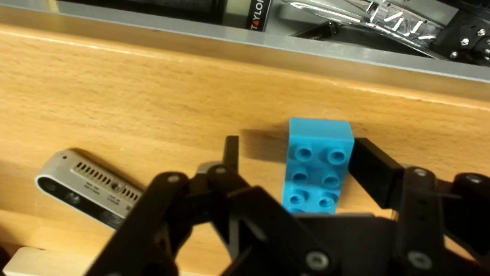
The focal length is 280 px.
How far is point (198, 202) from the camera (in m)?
0.11
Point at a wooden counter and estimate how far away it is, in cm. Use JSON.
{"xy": [153, 107], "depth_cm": 17.0}
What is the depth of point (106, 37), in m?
0.16
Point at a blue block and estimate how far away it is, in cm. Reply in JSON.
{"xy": [317, 165], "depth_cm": 15.3}
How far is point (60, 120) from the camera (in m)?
0.18
